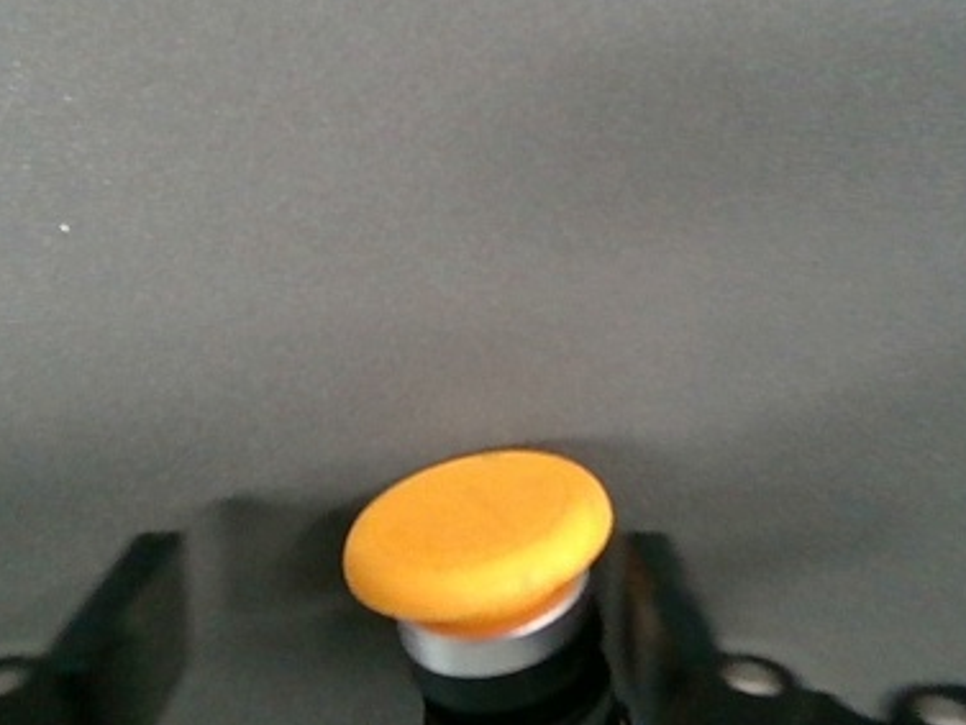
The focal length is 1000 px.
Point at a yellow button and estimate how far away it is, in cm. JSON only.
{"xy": [472, 546], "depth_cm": 13.6}
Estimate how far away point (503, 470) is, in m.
0.152
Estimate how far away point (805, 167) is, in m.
0.153
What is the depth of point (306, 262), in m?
0.157
